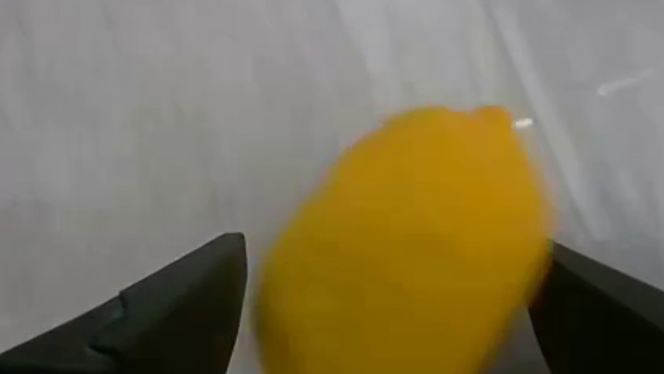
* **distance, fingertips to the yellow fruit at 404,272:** 0.020 meters.
